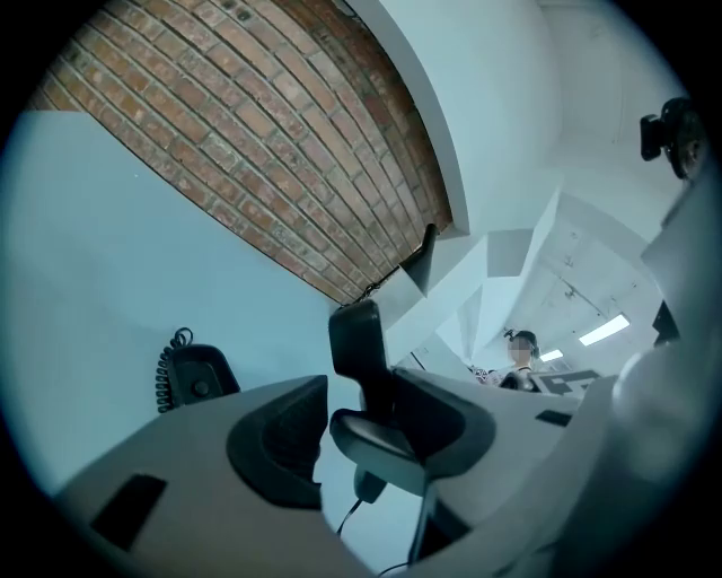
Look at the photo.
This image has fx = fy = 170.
- please estimate depth for the spot at pixel (245, 226)
In centimetres, please.
= 41.6
- I need the actual distance from the spot at pixel (245, 226) to the spot at pixel (384, 215), not the on-screen one. In centimetres, please.
= 46.3
- So how far away from us is the spot at pixel (311, 174) in this picture, in centimetres?
= 41.9
- How far is the spot at pixel (288, 283) from where the picture was taken, in centimetres?
= 49.5
- Is the spot at pixel (226, 322) less than 15 cm away from where the picture was taken?
= Nope.
- Need depth of the spot at pixel (384, 215) from the camera. In centimetres, please.
= 60.0
- How far apart are the spot at pixel (318, 296) and the spot at pixel (226, 322) in real space, point to point, in centimetres?
= 40.9
